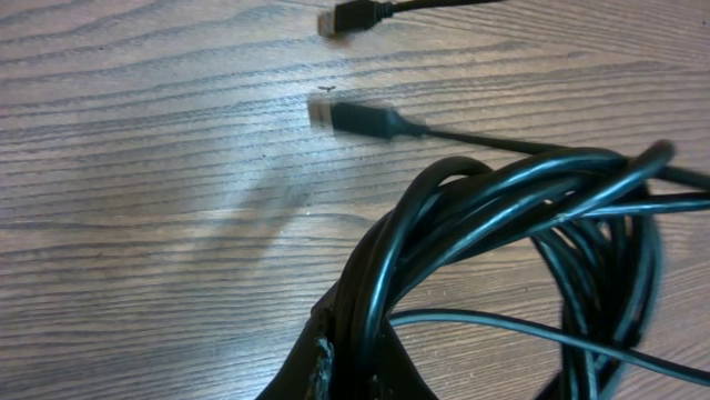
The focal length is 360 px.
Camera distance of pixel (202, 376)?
0.202 metres

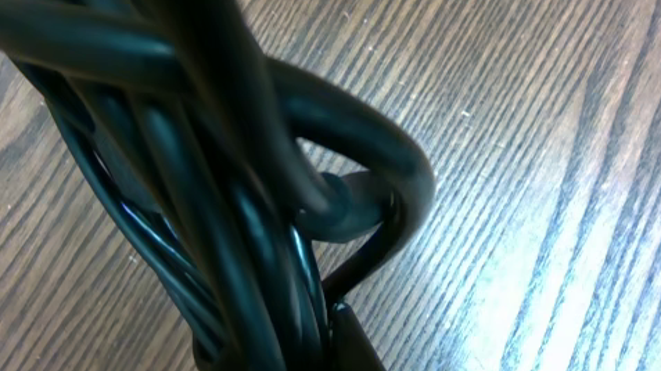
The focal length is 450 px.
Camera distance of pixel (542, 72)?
0.151 metres

